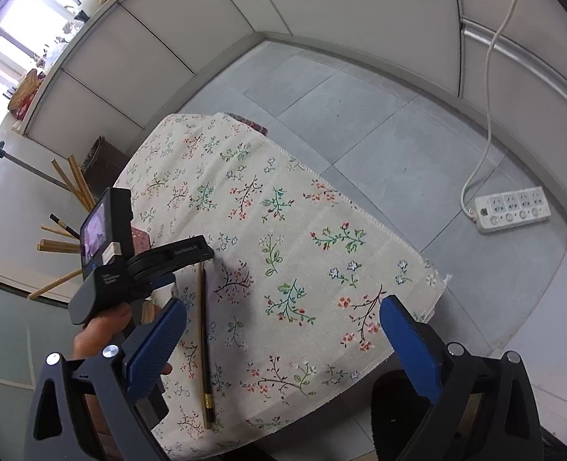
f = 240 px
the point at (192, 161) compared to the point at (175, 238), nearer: the point at (175, 238)
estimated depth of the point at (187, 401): 24.0 centimeters
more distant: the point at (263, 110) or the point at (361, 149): the point at (263, 110)
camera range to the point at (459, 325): 33.8 centimeters
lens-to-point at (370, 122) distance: 56.6 centimeters
